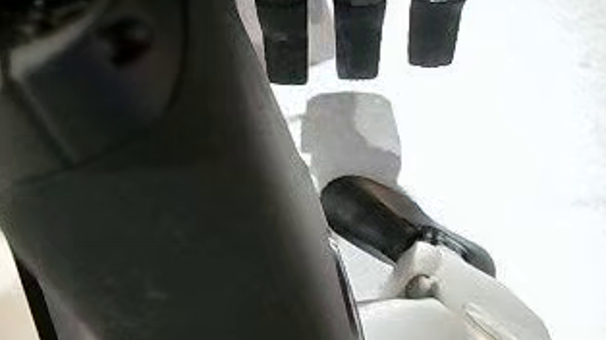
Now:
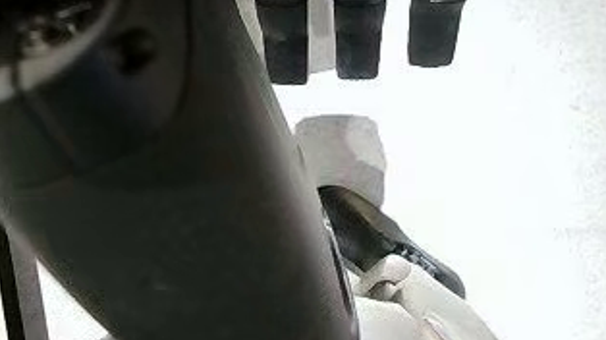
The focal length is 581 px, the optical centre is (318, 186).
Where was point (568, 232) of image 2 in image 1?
[593, 192]
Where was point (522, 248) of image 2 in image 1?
[547, 213]
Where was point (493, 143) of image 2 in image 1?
[506, 112]
